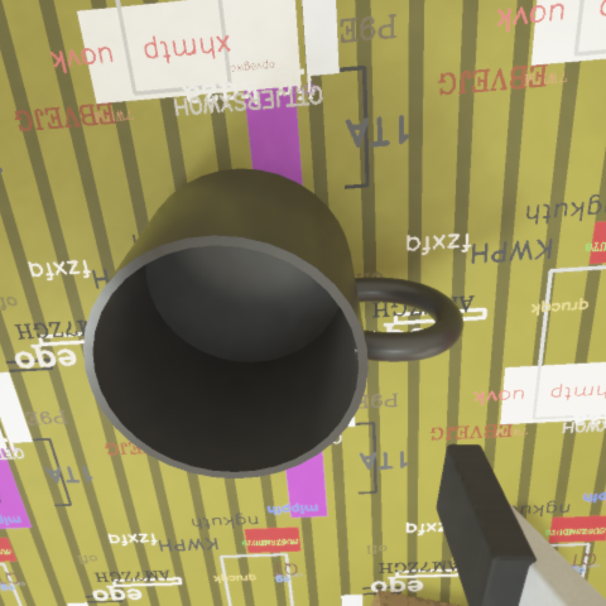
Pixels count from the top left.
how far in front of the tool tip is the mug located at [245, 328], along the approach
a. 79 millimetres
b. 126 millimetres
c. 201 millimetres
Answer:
b.
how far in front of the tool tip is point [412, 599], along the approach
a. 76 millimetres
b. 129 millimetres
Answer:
b.
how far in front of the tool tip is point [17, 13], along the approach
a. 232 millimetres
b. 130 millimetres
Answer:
b.
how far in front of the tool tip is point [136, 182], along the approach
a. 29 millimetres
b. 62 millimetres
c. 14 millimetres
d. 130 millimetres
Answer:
d.
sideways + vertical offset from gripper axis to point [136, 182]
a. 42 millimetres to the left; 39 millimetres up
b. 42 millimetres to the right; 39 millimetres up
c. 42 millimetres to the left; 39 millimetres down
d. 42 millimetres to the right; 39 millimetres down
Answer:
a.
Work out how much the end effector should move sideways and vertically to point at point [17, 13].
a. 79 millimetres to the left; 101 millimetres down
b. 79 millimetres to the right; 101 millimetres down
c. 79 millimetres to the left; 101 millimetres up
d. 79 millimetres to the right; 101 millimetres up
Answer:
c.
